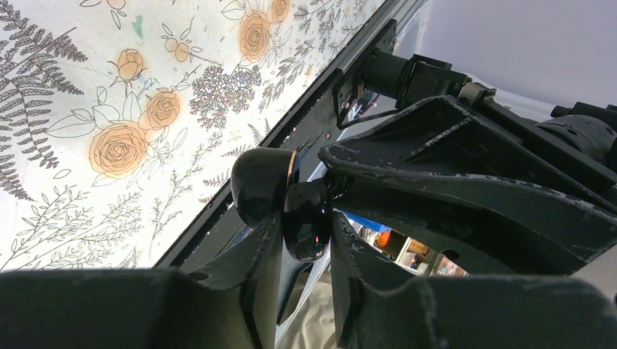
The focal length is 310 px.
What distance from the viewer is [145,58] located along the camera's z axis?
19.9cm

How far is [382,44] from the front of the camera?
511 mm

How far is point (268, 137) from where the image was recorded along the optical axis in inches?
14.26

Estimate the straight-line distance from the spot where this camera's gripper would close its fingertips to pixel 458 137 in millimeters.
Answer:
89

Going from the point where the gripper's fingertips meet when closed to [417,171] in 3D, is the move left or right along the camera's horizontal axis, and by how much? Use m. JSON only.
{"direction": "right", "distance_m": 0.051}

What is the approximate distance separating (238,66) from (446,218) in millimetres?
210

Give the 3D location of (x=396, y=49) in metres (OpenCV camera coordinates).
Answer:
(0.167, -0.248, 0.603)

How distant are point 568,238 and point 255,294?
0.434 ft

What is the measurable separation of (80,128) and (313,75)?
0.265m

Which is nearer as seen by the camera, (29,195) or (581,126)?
(29,195)

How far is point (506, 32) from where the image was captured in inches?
25.35

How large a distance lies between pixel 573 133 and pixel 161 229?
311 millimetres

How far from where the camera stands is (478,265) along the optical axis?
160 mm

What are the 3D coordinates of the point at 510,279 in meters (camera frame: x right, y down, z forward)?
(0.022, 0.011, 0.034)

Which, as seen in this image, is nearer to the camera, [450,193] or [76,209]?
[450,193]

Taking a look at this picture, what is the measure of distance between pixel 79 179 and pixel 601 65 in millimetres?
840

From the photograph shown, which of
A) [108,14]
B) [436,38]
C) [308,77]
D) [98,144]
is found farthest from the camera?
[436,38]

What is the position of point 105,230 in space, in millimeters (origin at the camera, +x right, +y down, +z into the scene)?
(-149, 38, 226)

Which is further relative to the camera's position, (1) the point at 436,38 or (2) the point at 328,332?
(2) the point at 328,332

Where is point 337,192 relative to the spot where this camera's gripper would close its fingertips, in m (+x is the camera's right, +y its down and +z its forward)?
(0.016, -0.012, 0.005)

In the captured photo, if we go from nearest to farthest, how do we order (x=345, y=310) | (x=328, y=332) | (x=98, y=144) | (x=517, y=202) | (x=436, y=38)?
(x=345, y=310), (x=517, y=202), (x=98, y=144), (x=436, y=38), (x=328, y=332)

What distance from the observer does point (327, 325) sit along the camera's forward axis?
1.013 metres

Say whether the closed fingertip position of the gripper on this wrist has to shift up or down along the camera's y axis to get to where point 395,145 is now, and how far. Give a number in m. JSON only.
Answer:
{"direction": "up", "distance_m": 0.035}

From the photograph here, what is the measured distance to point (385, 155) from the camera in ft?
0.483

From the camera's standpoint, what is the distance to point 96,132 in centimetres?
19.2

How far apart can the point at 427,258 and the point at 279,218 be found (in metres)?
4.063

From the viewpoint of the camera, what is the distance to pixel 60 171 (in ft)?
0.600
